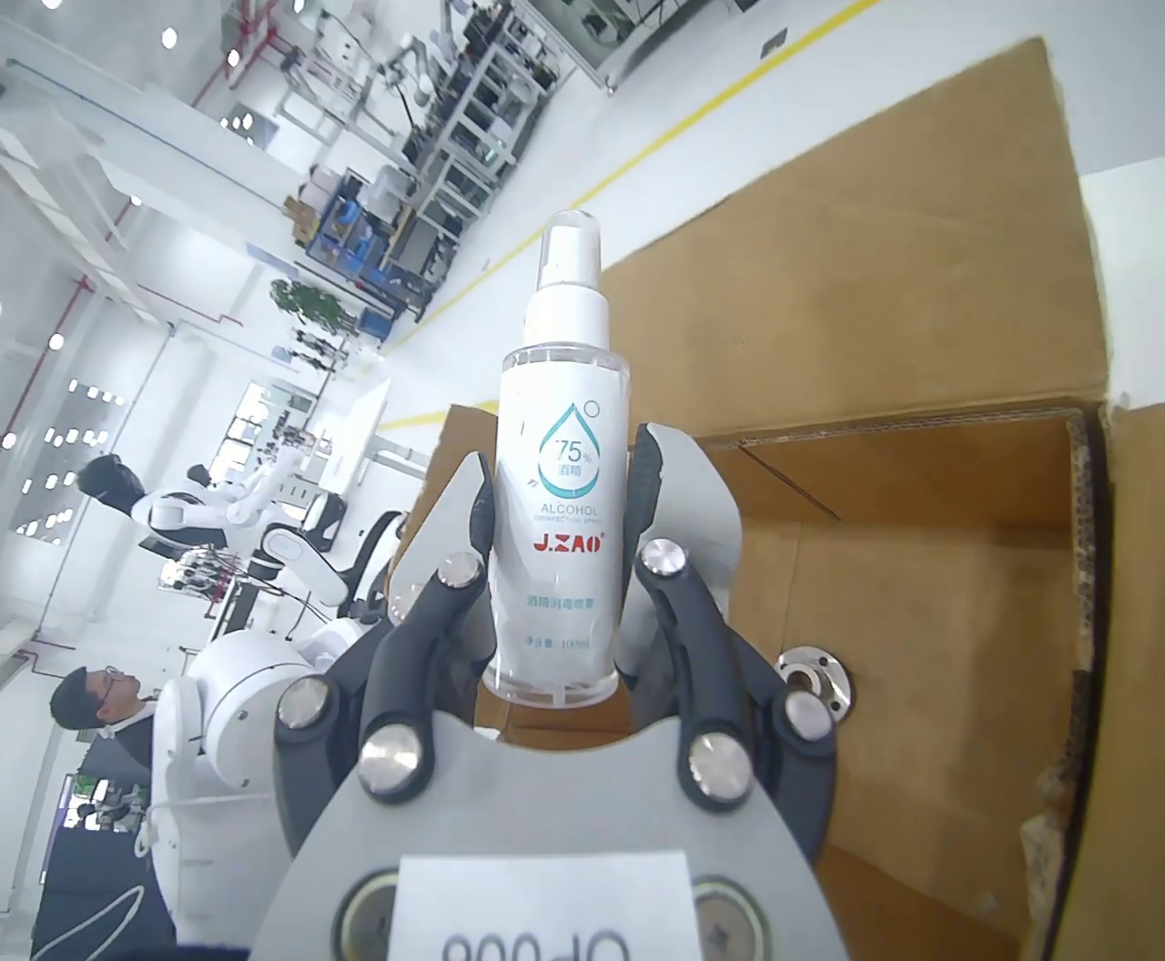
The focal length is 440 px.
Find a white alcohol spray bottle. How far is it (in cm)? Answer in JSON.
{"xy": [560, 485], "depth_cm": 11.0}
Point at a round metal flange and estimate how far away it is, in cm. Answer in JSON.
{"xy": [811, 669], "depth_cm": 30.7}
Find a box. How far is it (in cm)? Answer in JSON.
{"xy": [887, 315], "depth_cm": 17.0}
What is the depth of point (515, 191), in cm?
397.1
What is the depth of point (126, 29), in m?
3.74
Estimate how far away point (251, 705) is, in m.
0.25
